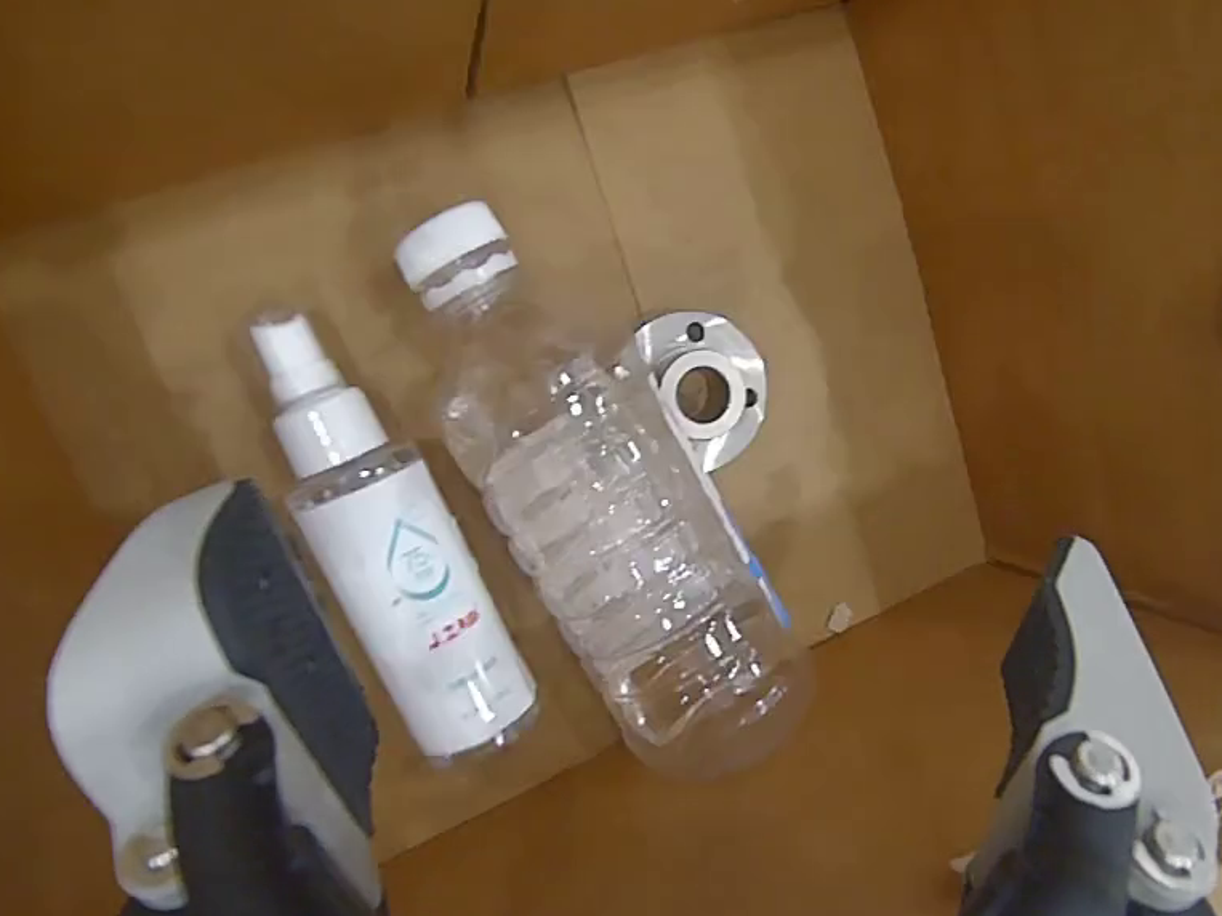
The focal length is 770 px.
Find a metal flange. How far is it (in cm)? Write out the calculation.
Location: (703, 393)
Edge pixels: (669, 312), (751, 444)
Apparent size = sqrt((751 - 669)^2 + (444 - 312)^2) = 155 px
Actual size ≈ 5.0 cm
Depth = focal length * actual size / apparent size = 770 * 5.0 / 155 = 24.8 cm
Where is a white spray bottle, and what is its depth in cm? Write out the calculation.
Location: (394, 548)
Edge pixels: (267, 317), (493, 747)
Apparent size = sqrt((493 - 267)^2 + (747 - 317)^2) = 486 px
Actual size ≈ 13.4 cm
Depth = focal length * actual size / apparent size = 770 * 13.4 / 486 = 21.2 cm
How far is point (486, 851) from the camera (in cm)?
24.6
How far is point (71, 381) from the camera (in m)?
0.209
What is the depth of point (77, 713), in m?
0.077
